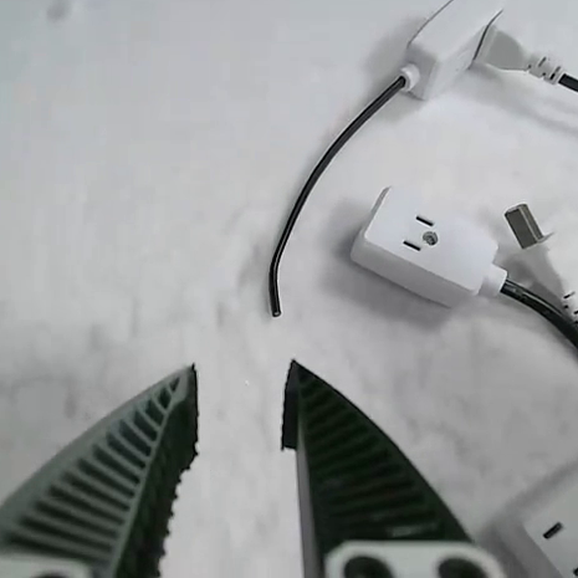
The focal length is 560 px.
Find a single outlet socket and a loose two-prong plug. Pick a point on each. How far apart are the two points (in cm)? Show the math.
Single outlet socket: at (428, 245), depth ≈ 21.5 cm
Loose two-prong plug: at (525, 225), depth ≈ 21.7 cm
Difference across the image ≈ 3.9 cm
Depth difference = 21.7 − 21.5 = 0.2 cm
Total distance = √(difference across the image² + depth difference²) = √(3.9² + 0.2²) = 3.9 cm
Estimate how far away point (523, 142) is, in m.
0.255
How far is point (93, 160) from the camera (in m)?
0.268
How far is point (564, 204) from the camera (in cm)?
24.1
